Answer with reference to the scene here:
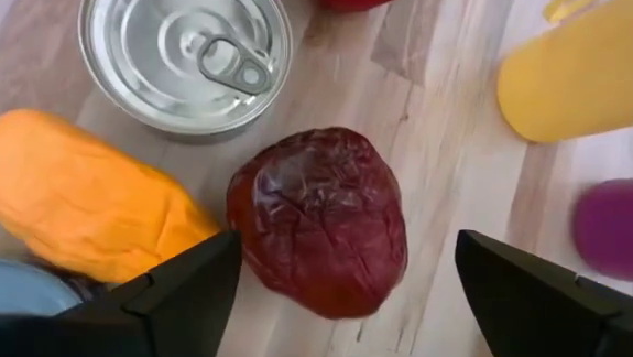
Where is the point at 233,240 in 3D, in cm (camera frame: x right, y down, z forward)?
(-2.3, 1.7, 9.8)

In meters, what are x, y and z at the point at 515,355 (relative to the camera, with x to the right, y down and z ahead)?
(0.045, 0.040, 0.080)

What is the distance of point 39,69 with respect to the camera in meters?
0.17

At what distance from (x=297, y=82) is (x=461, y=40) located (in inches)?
4.82

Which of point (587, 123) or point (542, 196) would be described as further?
point (542, 196)

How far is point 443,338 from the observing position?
22.3cm

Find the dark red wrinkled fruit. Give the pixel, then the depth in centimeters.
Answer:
(318, 222), 14.0 centimeters

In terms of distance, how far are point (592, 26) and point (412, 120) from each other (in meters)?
0.10

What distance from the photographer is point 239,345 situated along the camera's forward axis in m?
0.19

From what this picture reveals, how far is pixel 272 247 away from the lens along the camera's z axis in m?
0.14

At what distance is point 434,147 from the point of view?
0.23 meters

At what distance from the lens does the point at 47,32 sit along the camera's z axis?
0.17m

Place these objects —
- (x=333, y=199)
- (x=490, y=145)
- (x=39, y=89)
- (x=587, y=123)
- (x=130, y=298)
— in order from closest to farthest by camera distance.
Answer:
1. (x=130, y=298)
2. (x=333, y=199)
3. (x=39, y=89)
4. (x=587, y=123)
5. (x=490, y=145)

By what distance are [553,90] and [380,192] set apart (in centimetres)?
14.5

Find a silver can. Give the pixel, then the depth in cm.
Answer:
(185,50), 15.8 cm

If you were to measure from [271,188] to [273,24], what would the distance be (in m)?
0.08

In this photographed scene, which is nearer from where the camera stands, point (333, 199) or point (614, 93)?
point (333, 199)

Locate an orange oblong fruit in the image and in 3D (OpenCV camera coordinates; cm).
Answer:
(79,208), at (-9.1, 1.2, 13.7)

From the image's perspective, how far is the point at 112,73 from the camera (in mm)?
148

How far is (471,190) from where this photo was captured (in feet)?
0.78
